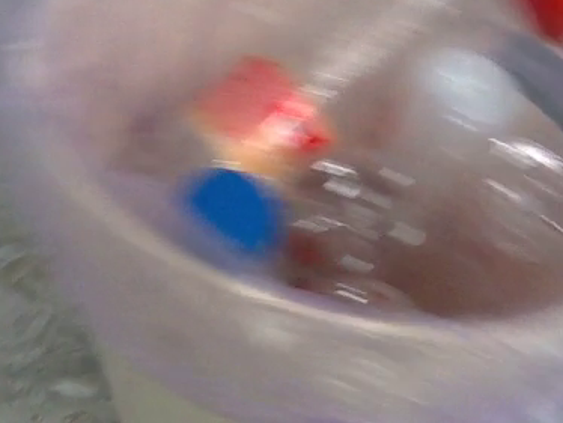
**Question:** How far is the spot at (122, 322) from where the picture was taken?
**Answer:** 17.2 centimetres.

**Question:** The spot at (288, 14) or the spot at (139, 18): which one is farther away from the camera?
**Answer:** The spot at (288, 14).

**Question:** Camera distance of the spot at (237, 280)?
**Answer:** 15.2 centimetres.

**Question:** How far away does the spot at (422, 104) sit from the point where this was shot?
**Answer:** 30.5 centimetres.

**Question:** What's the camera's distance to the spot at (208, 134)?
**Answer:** 26.4 centimetres.

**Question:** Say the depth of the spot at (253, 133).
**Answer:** 26.3 centimetres.

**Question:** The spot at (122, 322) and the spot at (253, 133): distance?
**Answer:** 11.8 centimetres.

